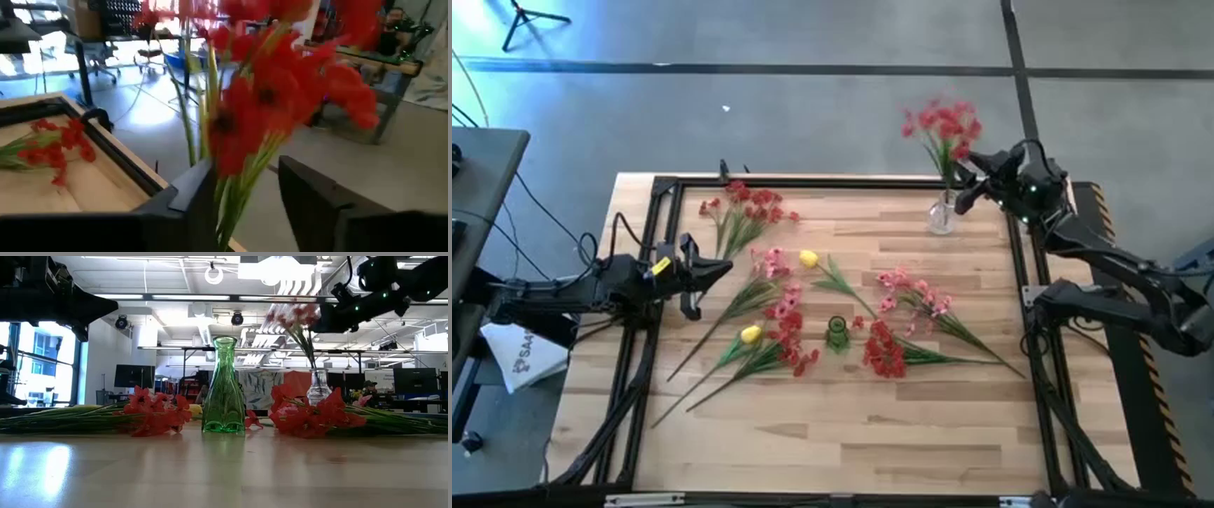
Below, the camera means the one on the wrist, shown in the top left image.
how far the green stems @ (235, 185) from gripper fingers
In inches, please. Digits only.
0.5
